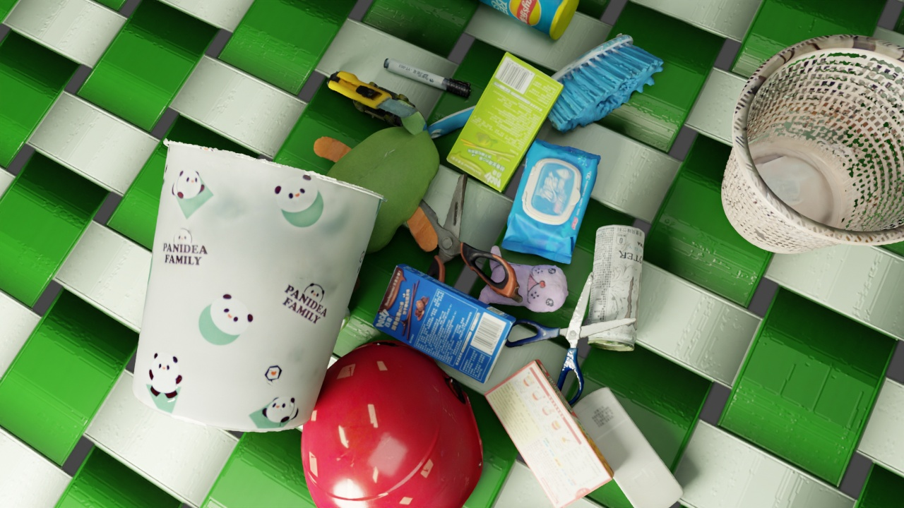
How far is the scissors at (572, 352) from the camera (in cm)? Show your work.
Opposite edges: (591, 273), (522, 345)
Physical size across the view ≈ 11.7 cm
Apparent size = √((591 - 522)² + (345 - 273)²) = 100 px
Focal length ≈ 650 px
Distance = focal length × physical size / apparent size = 650 × 11.7 / 100 = 76.0 cm
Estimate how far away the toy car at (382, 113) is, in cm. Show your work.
Opposite edges: (353, 103), (401, 124)
Physical size across the view ≈ 7.2 cm
Apparent size = √((401 - 353)² + (124 - 103)²) = 52 px
Distance = focal length × physical size / apparent size = 650 × 7.2 / 52 = 90.0 cm
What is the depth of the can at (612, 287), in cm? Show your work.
Opposite edges: (620, 225), (609, 350)
Physical size across the view ≈ 15.3 cm
Apparent size = √((620 - 609)² + (350 - 225)²) = 125 px
Distance = focal length × physical size / apparent size = 650 × 15.3 / 125 = 79.6 cm
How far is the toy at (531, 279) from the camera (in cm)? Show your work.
Opposite edges: (481, 289), (568, 294)
Physical size across the view ≈ 10.7 cm
Apparent size = √((568 - 481)² + (294 - 289)²) = 87 px
Distance = focal length × physical size / apparent size = 650 × 10.7 / 87 = 79.9 cm
